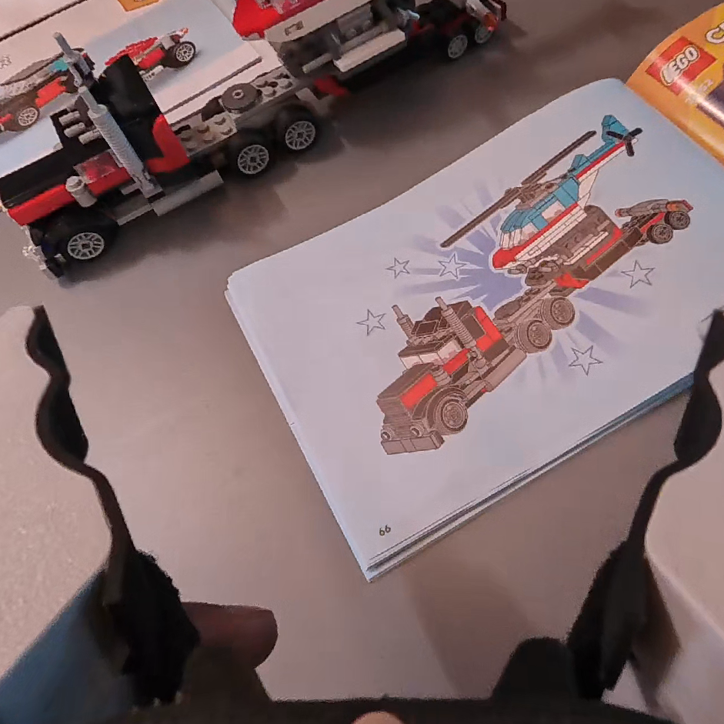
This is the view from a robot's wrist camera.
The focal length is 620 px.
Could you tell me how far apart the surface at 258,528 and the surface at 411,708 really are? [mm] Digits only. -> 163
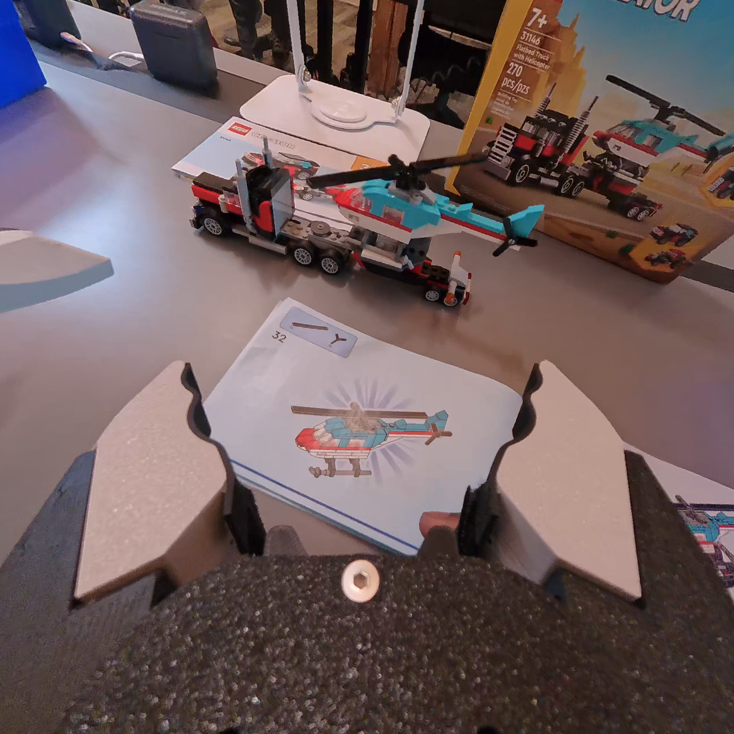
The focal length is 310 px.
Could you tell me how far apart the surface at 207,73 and the surface at 528,411 really are? [mm] Digits only. -> 546
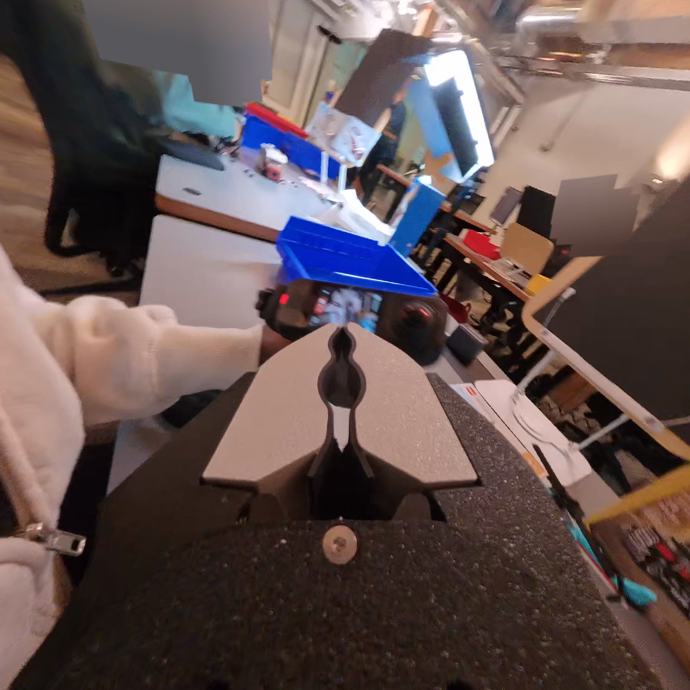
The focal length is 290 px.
Could you tell me how far apart the surface at 165,479 and the surface at 578,487 really are? [mm] Digits only. -> 658
